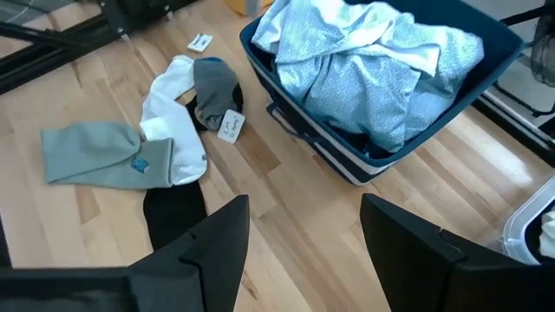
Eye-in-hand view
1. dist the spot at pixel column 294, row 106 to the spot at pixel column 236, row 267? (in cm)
29 cm
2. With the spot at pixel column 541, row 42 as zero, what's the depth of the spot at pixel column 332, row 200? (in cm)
-91 cm
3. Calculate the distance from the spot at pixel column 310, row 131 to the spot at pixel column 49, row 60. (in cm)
57 cm
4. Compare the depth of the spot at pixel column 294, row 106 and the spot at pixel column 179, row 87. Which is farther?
the spot at pixel column 179, row 87
